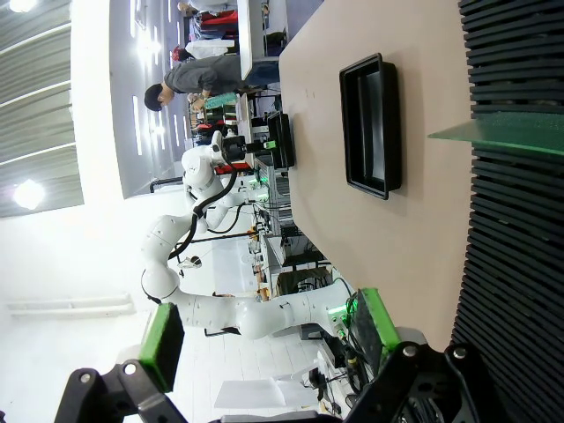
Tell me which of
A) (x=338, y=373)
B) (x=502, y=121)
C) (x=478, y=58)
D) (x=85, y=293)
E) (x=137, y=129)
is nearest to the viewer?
(x=502, y=121)

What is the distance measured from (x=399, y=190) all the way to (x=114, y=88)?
14.284 feet

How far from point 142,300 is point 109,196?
1563 mm

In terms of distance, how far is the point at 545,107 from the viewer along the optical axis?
0.156 meters

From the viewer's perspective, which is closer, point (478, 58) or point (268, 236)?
point (478, 58)

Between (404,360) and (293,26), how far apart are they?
4.127 m

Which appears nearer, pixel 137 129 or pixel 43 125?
pixel 43 125

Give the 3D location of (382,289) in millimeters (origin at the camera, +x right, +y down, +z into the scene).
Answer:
(163, 118, 506)

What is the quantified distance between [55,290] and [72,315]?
47.1 cm

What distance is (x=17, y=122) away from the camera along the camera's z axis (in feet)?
10.216

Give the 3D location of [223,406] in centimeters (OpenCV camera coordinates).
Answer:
(-23.0, 71.5, 105.7)

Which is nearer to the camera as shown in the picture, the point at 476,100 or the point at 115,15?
the point at 476,100

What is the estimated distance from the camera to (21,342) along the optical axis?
10.644ft

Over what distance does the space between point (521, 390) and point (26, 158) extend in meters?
4.931

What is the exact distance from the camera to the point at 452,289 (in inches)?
12.63

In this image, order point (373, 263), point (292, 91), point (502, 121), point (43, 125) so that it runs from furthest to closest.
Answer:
point (43, 125), point (292, 91), point (373, 263), point (502, 121)

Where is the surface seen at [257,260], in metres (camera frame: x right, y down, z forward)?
(-0.225, 0.361, 2.745)

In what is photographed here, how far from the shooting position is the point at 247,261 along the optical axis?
2805 mm

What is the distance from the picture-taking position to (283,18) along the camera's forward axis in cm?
378.5

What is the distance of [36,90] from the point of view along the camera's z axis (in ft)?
10.157

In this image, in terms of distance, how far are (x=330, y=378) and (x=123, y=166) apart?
393.0 centimetres

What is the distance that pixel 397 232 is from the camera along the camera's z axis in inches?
17.19

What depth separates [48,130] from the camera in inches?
129.95
